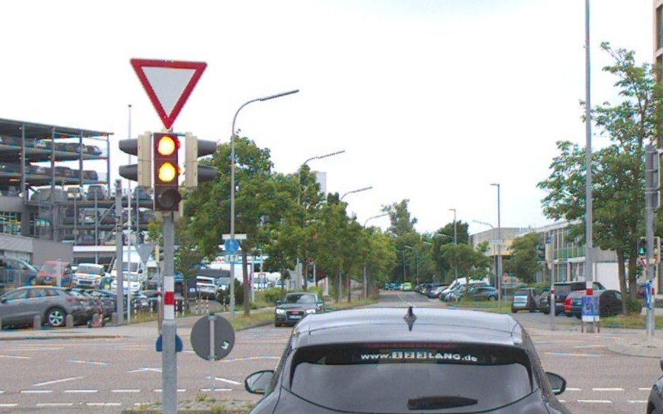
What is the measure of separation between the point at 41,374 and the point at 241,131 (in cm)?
3427

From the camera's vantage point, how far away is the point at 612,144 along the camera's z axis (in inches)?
2325

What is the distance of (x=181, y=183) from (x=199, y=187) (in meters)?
11.1

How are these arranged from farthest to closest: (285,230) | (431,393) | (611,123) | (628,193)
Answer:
(285,230) → (611,123) → (628,193) → (431,393)

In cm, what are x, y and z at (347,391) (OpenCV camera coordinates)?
(7, 75, 535)

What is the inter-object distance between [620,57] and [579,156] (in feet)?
15.1

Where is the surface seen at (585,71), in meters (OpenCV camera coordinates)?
(9.30, -4.74, 46.12)

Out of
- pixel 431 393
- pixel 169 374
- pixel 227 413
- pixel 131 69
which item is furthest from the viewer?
pixel 169 374

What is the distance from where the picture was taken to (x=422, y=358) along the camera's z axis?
211 inches

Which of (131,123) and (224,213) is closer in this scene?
(131,123)

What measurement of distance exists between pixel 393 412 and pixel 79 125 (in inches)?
358

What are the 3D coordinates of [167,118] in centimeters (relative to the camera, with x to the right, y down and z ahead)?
(-177, -91, 1398)

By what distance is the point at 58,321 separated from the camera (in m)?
50.7

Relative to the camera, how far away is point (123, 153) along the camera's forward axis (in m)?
14.1

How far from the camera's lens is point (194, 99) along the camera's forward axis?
14017 millimetres

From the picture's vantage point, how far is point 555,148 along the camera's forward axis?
59.2 meters

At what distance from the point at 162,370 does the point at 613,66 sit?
1496 inches

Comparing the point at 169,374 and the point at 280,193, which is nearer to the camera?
the point at 169,374

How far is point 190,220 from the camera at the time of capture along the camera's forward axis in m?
56.8

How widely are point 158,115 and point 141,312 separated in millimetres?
43046

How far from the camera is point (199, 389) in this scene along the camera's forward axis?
20103 mm

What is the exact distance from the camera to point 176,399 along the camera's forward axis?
18.8 metres

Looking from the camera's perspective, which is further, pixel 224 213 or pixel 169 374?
pixel 224 213
